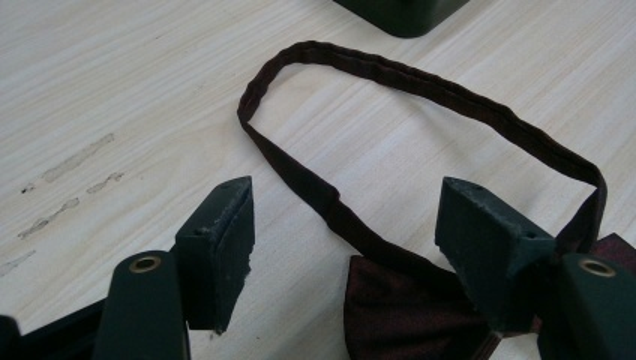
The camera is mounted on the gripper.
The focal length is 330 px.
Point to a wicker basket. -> There isn't a wicker basket in this view.
Find a bow. Give the pixel, then the depth in centimeters. -> column 398, row 308, 12.5 cm
